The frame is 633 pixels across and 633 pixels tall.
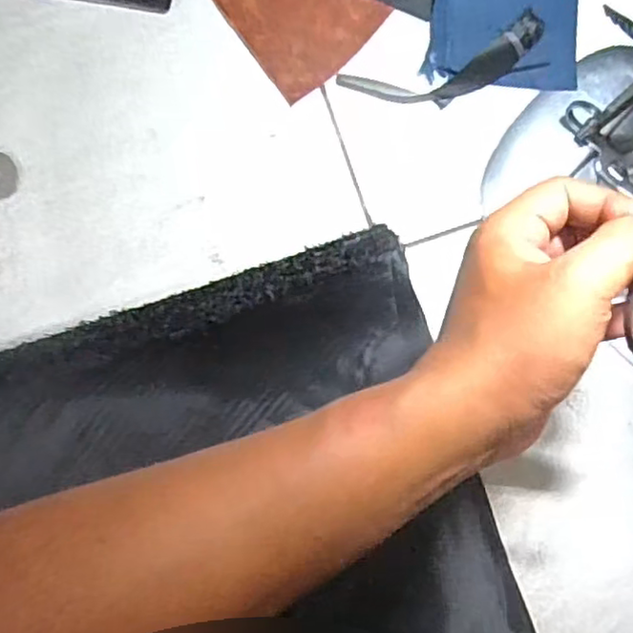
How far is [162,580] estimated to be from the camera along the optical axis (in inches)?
7.79

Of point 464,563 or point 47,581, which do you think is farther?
point 464,563

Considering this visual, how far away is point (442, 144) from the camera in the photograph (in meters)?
0.455

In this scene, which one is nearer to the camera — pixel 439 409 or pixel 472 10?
pixel 439 409

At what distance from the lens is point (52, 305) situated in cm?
43.4

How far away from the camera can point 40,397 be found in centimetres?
41.3

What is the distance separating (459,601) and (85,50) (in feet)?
1.475

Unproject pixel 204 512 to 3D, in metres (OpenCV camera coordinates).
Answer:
(-0.037, 0.065, 0.211)

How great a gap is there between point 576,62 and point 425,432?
35.4 centimetres

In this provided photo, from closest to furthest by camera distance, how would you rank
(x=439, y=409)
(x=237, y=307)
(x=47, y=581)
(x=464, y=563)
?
(x=47, y=581) → (x=439, y=409) → (x=237, y=307) → (x=464, y=563)

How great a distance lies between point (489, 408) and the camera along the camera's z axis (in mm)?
234

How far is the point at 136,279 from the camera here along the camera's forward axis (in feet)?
1.449

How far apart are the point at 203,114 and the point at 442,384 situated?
0.297 meters

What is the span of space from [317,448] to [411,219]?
26.3cm

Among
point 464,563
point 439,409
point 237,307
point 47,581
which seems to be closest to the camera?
point 47,581

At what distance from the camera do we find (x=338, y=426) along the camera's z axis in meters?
0.226

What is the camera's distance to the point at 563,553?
0.440 meters

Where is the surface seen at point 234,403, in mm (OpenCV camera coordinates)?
(-54, 57, 423)

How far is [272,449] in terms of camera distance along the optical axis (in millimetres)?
223

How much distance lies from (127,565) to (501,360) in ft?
0.473

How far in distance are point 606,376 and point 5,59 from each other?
1.513 ft

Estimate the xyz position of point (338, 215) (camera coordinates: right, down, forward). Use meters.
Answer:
(0.015, -0.070, 0.451)

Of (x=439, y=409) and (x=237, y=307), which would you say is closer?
(x=439, y=409)
